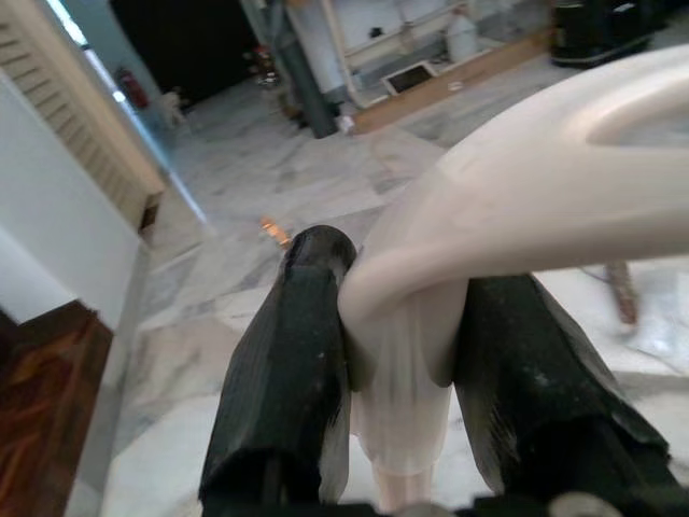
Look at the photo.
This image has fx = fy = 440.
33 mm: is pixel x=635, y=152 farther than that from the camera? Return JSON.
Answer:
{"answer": true}
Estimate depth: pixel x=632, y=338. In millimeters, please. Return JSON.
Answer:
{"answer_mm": 844}
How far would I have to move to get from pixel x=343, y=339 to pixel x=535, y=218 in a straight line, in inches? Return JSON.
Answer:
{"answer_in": 1.5}
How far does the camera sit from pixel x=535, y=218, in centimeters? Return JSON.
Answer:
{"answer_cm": 7.3}
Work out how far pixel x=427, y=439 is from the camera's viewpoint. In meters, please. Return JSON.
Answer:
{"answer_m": 0.100}
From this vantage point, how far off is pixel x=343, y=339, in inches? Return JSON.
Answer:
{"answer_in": 2.7}
